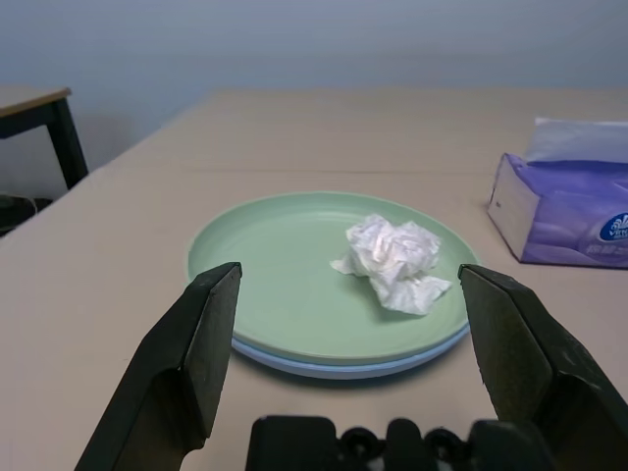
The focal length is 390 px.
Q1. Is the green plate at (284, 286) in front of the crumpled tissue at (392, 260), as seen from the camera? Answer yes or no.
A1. no

